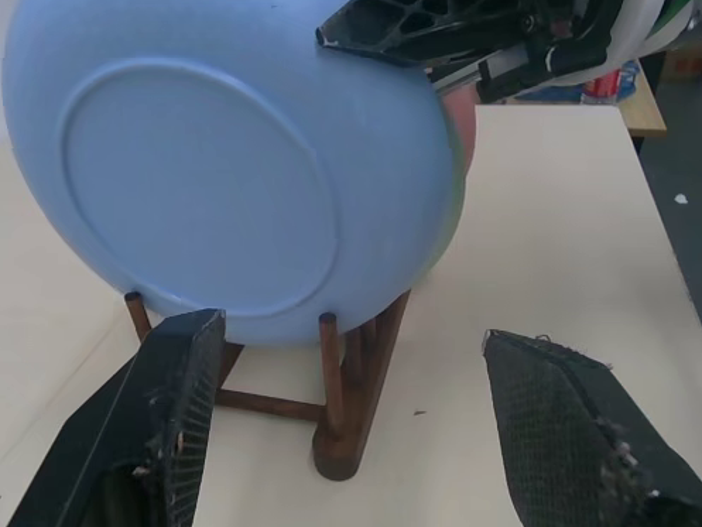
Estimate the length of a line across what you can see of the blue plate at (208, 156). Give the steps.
True size ≈ 15.8 cm
Edge pixels: (16, 156), (451, 156)
Size in pixels = 451 - 16 = 435 px
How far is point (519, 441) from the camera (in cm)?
8.8
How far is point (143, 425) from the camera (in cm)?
6.5
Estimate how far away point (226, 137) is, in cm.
17.8
